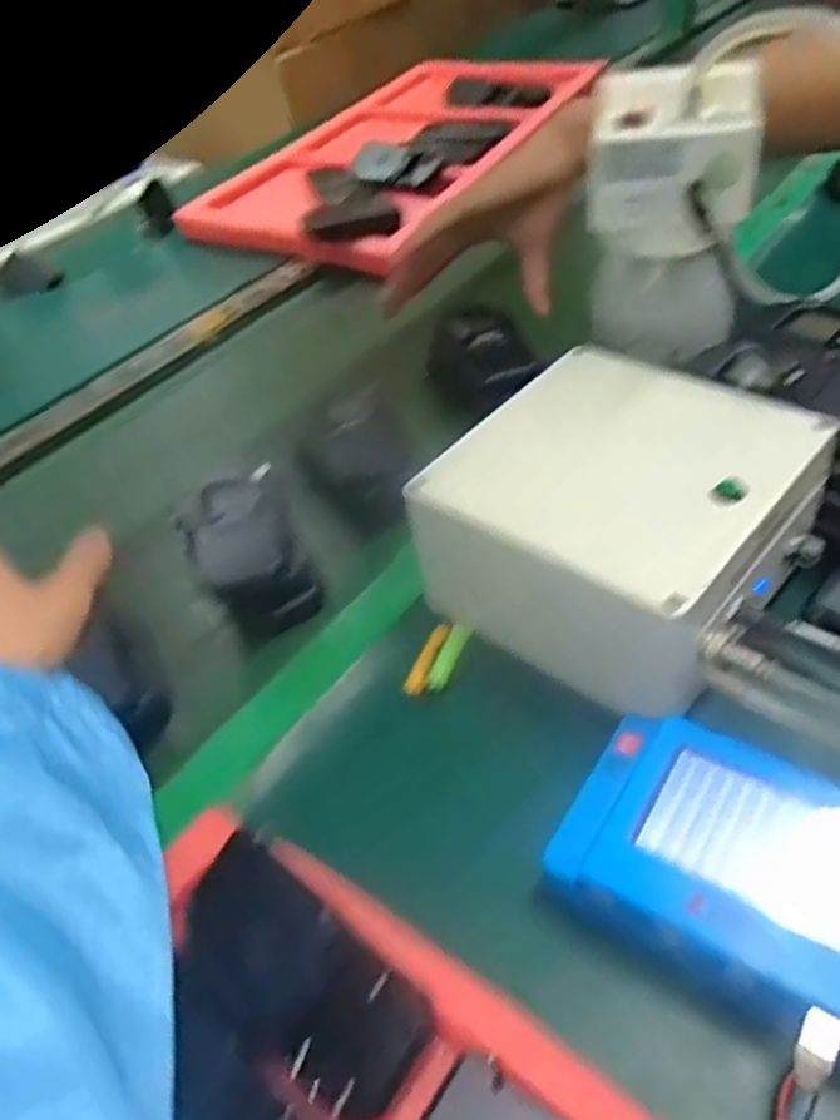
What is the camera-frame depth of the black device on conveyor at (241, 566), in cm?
52.2
